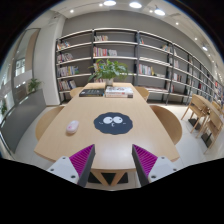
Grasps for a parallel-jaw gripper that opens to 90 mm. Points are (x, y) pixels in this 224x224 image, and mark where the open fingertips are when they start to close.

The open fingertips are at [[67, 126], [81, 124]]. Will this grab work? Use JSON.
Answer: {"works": true}

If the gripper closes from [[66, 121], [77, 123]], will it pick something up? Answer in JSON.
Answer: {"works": false, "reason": "finger_hits_object"}

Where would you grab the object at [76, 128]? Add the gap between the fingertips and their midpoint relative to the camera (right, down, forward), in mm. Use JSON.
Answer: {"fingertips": [[66, 128], [80, 129]], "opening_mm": 87, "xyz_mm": [-209, 93, 426]}

